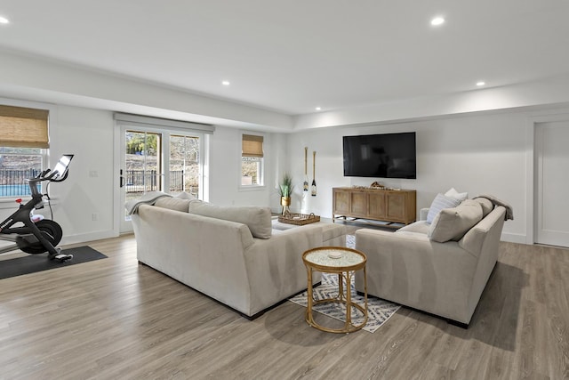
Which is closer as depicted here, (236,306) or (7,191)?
(236,306)

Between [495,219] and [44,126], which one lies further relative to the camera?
[44,126]

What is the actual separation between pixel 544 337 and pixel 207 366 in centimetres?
231

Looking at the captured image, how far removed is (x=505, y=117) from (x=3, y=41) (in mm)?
6606

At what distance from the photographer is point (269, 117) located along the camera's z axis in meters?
6.70

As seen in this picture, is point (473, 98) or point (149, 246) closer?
point (149, 246)

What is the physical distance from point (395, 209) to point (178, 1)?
483 cm

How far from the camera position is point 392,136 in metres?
6.09

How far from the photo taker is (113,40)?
3.08 m

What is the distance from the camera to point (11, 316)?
8.29ft

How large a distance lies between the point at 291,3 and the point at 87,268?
3547 millimetres

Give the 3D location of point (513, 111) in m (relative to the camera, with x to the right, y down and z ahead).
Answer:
(3.52, -1.20, 4.89)

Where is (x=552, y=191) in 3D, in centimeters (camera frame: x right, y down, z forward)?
(406, 3, 481)

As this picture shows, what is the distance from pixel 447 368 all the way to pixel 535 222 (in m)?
4.28

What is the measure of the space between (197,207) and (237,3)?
5.91 ft

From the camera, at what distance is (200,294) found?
2982mm

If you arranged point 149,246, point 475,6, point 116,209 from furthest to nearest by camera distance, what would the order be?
point 116,209 > point 149,246 > point 475,6

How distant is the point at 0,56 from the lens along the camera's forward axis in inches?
135

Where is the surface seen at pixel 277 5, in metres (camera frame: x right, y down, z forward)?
(-0.05, -1.41, 2.43)

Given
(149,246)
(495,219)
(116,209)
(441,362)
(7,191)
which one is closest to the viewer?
(441,362)

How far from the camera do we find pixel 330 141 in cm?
732

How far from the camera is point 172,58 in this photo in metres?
3.56

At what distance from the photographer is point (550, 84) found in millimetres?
4246
